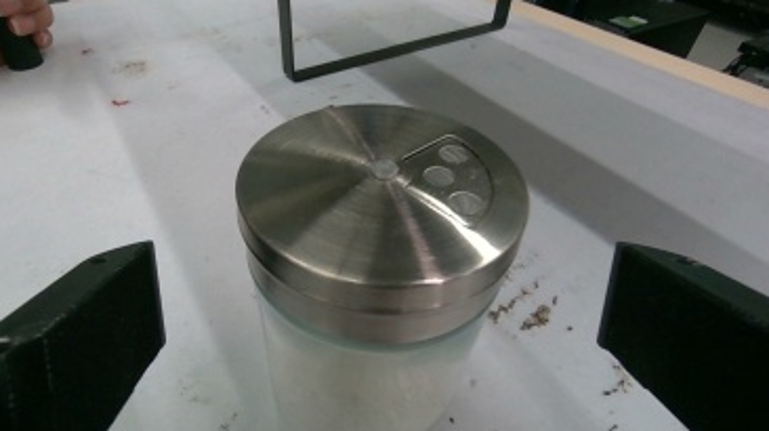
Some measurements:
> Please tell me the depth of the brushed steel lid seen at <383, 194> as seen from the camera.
Looking through the camera, the brushed steel lid seen at <383, 194> is about 7.3 cm away.
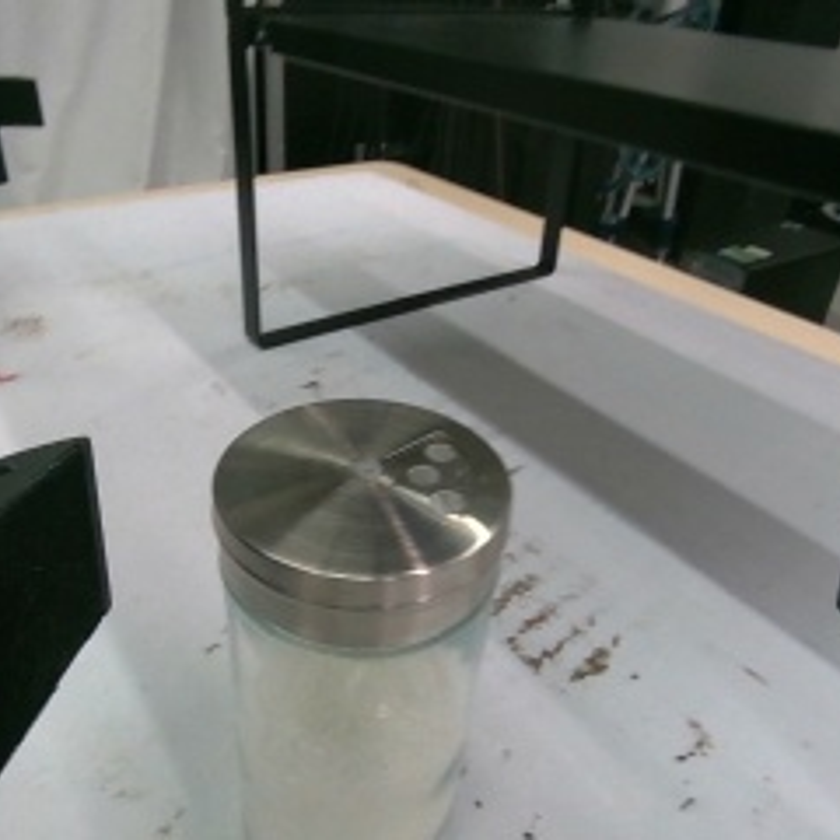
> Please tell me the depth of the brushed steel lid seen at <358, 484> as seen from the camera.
Looking through the camera, the brushed steel lid seen at <358, 484> is about 12.2 cm away.
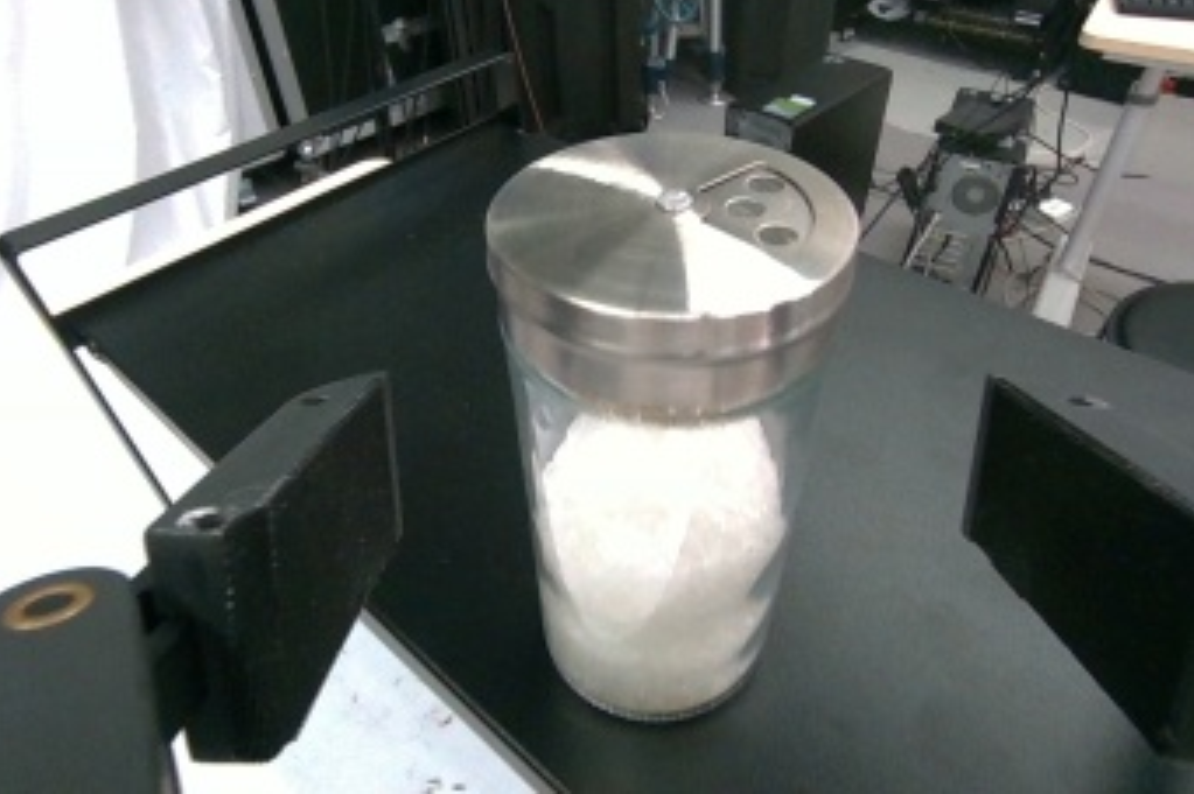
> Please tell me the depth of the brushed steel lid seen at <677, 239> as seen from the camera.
Looking through the camera, the brushed steel lid seen at <677, 239> is about 9.6 cm away.
